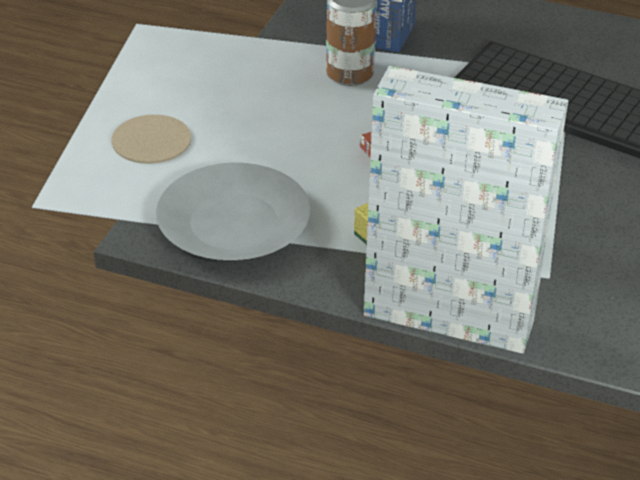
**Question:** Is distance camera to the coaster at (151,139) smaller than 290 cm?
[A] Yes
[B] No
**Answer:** A

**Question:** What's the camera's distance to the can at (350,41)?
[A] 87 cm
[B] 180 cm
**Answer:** B

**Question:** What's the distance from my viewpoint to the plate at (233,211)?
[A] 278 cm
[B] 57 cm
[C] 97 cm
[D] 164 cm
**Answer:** D

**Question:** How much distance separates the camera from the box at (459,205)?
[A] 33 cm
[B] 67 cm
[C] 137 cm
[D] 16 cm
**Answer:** C

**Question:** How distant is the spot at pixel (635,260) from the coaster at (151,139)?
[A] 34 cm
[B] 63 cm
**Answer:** B

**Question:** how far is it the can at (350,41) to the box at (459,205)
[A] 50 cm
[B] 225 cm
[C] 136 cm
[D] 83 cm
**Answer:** A

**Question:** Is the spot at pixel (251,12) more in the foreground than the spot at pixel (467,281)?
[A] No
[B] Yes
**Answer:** A

